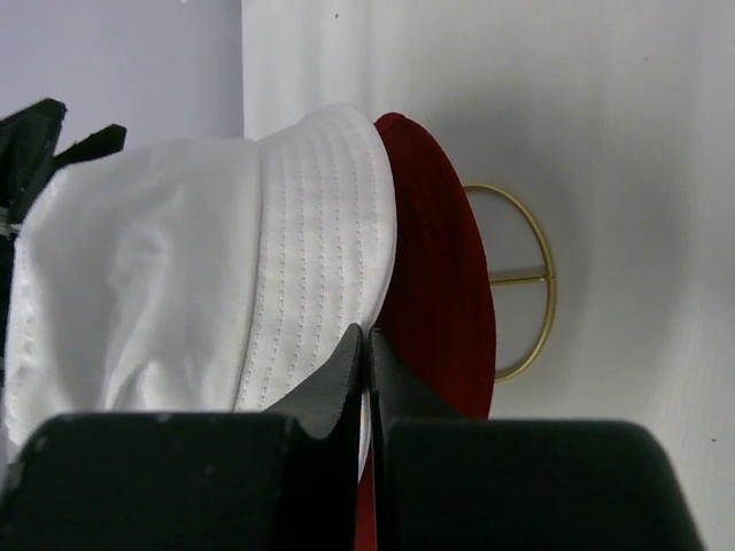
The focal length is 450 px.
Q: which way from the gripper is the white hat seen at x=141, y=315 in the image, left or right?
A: Left
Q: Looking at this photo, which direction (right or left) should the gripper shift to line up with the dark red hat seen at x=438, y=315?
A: Right
